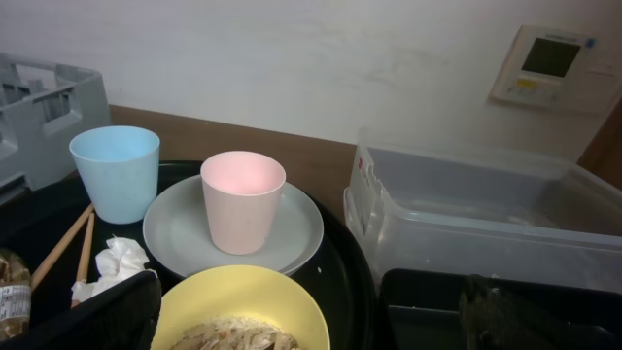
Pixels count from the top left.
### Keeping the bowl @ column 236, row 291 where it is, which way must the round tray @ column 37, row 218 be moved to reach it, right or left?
Right

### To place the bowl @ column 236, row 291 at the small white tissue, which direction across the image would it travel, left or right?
Left

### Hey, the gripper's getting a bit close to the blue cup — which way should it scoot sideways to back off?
Right

